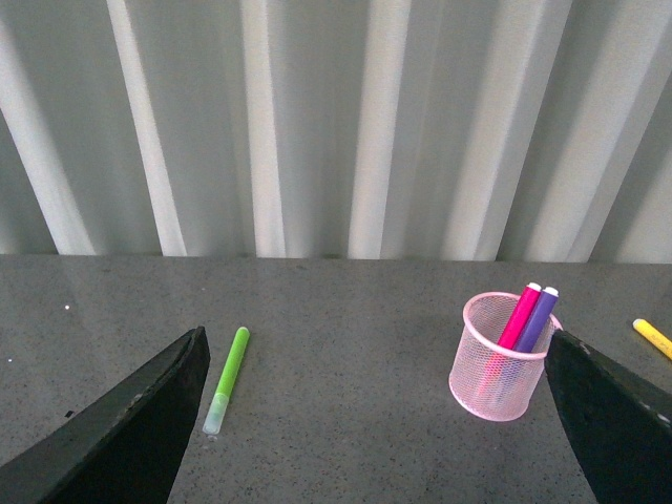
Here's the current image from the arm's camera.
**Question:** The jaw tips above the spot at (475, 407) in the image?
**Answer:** Yes

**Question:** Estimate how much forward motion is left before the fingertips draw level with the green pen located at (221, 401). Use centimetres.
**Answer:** 20.5 centimetres

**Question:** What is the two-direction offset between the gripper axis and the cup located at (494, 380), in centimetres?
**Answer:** 13.7 centimetres to the right / 22.0 centimetres down

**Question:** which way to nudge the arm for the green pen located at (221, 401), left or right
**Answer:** Left

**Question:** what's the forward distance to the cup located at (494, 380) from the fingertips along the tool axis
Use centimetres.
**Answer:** 19.9 centimetres

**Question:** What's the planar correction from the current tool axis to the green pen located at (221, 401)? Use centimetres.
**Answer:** 12.0 centimetres to the left / 25.4 centimetres down

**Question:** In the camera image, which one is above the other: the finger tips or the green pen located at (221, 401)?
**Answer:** The finger tips

